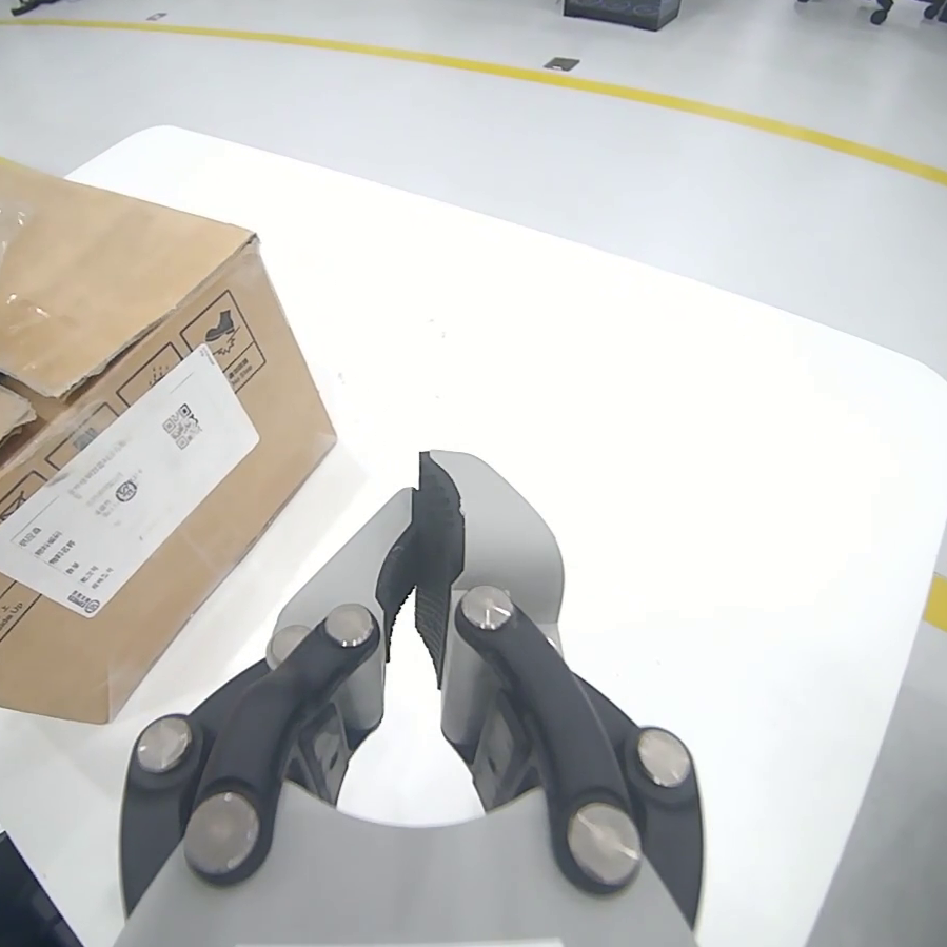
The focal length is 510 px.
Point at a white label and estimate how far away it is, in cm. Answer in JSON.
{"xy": [113, 505], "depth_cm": 23.7}
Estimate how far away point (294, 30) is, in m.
2.453
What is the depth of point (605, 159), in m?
1.573
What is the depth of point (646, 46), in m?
1.959
